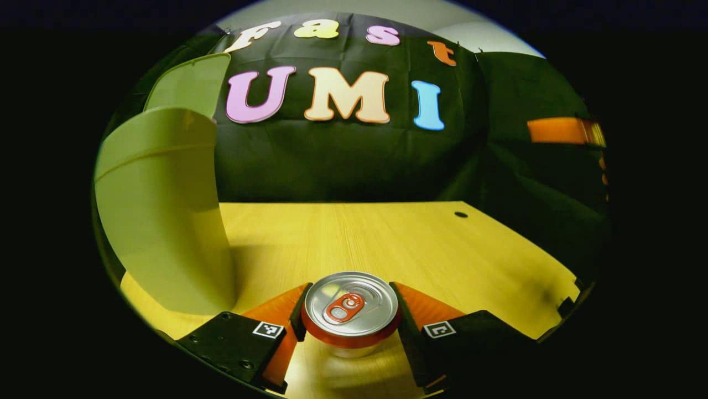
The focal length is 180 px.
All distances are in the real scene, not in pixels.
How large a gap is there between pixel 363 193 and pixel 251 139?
0.537 meters

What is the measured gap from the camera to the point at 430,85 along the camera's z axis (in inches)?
22.39

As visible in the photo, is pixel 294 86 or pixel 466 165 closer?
pixel 294 86

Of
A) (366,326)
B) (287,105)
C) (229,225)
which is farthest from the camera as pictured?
(287,105)

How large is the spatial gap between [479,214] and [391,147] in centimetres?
48.5

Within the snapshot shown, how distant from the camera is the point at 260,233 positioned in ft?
1.307

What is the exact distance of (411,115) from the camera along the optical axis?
0.627 metres

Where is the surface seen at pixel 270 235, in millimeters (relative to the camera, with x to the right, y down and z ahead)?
(-208, 97, 390)

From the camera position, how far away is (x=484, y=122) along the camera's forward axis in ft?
1.987

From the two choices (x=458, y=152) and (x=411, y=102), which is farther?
(x=458, y=152)

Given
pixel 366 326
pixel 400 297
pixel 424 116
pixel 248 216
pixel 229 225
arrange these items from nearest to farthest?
pixel 366 326
pixel 400 297
pixel 229 225
pixel 248 216
pixel 424 116

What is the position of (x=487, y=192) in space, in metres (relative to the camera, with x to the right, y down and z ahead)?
(0.660, -0.052, 0.684)

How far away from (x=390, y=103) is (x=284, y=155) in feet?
1.610

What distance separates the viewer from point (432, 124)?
2.124 ft

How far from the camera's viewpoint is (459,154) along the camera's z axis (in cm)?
69.8

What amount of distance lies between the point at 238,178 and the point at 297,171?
270 mm

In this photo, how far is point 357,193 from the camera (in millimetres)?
736

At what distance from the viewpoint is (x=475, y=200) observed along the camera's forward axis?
72.8 centimetres

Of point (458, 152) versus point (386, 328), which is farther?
point (458, 152)

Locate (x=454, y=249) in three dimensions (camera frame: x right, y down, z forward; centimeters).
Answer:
(24.5, 13.2, 36.0)

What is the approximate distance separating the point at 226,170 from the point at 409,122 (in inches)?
32.20

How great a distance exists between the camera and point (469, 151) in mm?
677

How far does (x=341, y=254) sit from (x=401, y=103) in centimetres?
67.8
